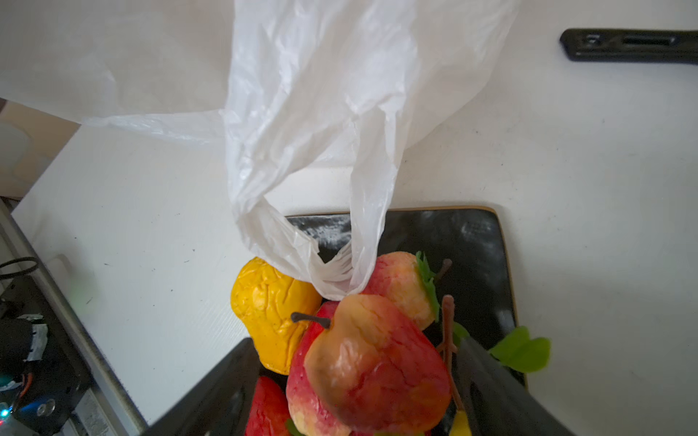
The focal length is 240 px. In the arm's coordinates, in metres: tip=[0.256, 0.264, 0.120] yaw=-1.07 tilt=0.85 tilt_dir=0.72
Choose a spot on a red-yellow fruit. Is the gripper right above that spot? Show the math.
Red-yellow fruit: pixel (370, 362)
Going straight down, the gripper lands at: (361, 346)
Gap right in the picture ≈ 0.004 m
Gap up in the picture ≈ -0.006 m
Picture right, in the arm's axes = (cos(yaw), sin(yaw)) = (cos(-1.07), sin(-1.07)) = (0.480, -0.877)
Picture up, in the arm's axes = (-sin(yaw), cos(yaw)) = (0.877, 0.480)
Move = gap right · picture right + gap up · picture up = 0.004 · (0.480, -0.877) + (-0.006) · (0.877, 0.480) = (-0.003, -0.006) m
Target = tip + move = (0.256, 0.264) + (-0.003, -0.006) = (0.253, 0.258) m
Length of the move = √((-0.003)² + (-0.006)²) = 0.007 m
Lined up (within 0.02 m)? 0.007 < 0.02, so yes
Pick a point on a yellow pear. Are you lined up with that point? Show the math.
Yellow pear: pixel (272, 305)
Going straight down, the gripper lands at: (361, 346)
Gap right in the picture ≈ -0.066 m
Gap up in the picture ≈ 0.017 m
Picture right, in the arm's axes = (cos(yaw), sin(yaw)) = (cos(-1.07), sin(-1.07)) = (0.480, -0.877)
Picture up, in the arm's axes = (-sin(yaw), cos(yaw)) = (0.877, 0.480)
Move = gap right · picture right + gap up · picture up = -0.066 · (0.480, -0.877) + 0.017 · (0.877, 0.480) = (-0.017, 0.066) m
Target = tip + move = (0.256, 0.264) + (-0.017, 0.066) = (0.239, 0.330) m
Length of the move = √((-0.017)² + 0.066²) = 0.068 m
Lined up (within 0.02 m)? 0.068 ≥ 0.02, so no
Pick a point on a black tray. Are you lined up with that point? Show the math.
Black tray: pixel (472, 233)
Going straight down, the gripper lands at: (361, 346)
Gap right in the picture ≈ 0.070 m
Gap up in the picture ≈ 0.065 m
Picture right, in the arm's axes = (cos(yaw), sin(yaw)) = (cos(-1.07), sin(-1.07)) = (0.480, -0.877)
Picture up, in the arm's axes = (-sin(yaw), cos(yaw)) = (0.877, 0.480)
Move = gap right · picture right + gap up · picture up = 0.070 · (0.480, -0.877) + 0.065 · (0.877, 0.480) = (0.091, -0.030) m
Target = tip + move = (0.256, 0.264) + (0.091, -0.030) = (0.347, 0.234) m
Length of the move = √(0.091² + (-0.030)²) = 0.096 m
Lined up (within 0.02 m)? 0.096 ≥ 0.02, so no
